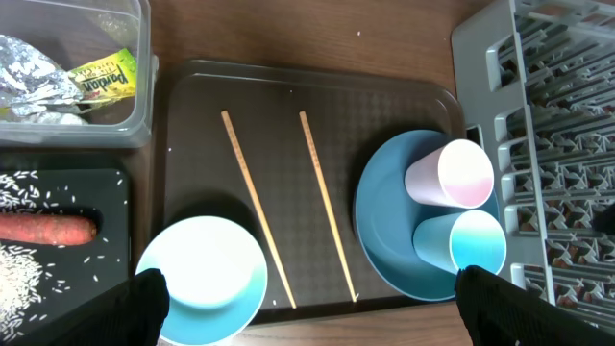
Query: Considering the location of the light blue cup at (x=459, y=239), what displacement along the camera's left/right, up/down and forward/back would the small pink cup at (x=449, y=177) need to reach it?
Result: Right by 17 mm, down by 75 mm, forward by 8 mm
Query: Based on the photo, is the small pink cup at (x=449, y=177) too wide to grip with fingers that open to 33 mm?
Result: Yep
Query: The round blue plate at (x=389, y=214) needs to end up where the small pink cup at (x=449, y=177) is; how far left/right, up/down and forward/back should it go by the camera's axes?
Result: Right by 60 mm, up by 49 mm, back by 39 mm
